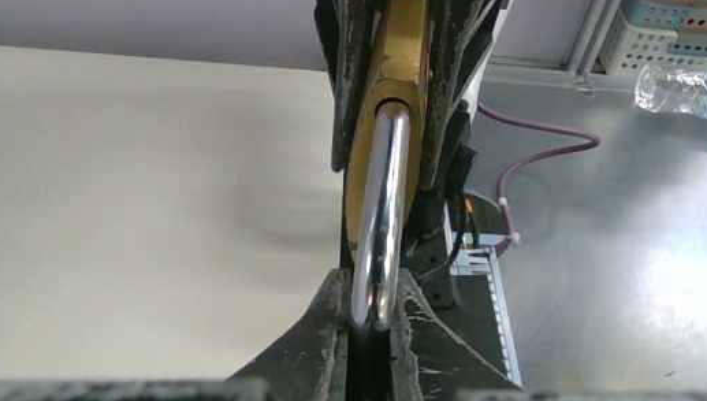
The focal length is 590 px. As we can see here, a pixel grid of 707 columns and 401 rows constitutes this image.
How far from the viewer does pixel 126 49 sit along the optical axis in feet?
2.577

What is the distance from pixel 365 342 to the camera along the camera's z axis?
4.11 inches

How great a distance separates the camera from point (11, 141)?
0.618 m

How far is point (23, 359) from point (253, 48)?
47.8 centimetres

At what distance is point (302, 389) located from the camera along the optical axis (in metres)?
0.075

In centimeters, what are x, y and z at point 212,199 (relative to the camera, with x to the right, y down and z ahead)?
(-13.8, -0.1, 58.4)

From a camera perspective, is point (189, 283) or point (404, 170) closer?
point (404, 170)

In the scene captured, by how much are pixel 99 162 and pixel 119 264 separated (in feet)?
0.454

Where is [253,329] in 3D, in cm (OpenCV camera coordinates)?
(-8.2, 10.6, 48.7)

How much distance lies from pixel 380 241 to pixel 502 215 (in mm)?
496

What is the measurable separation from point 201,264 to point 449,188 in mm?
229

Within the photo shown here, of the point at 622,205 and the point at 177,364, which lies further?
the point at 622,205

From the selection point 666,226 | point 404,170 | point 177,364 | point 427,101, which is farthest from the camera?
point 666,226

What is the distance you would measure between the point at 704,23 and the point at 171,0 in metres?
0.663

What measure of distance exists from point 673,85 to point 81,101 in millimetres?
707

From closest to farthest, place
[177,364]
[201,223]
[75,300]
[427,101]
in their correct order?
[427,101], [177,364], [75,300], [201,223]

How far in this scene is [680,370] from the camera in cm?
48.6

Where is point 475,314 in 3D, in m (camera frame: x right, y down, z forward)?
(0.106, 0.099, 0.507)

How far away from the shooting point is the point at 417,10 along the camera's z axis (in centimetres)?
15.3

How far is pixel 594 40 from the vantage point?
756 mm

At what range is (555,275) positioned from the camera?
547 millimetres

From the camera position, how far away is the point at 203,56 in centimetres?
79.3

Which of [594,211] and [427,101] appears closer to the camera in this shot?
[427,101]
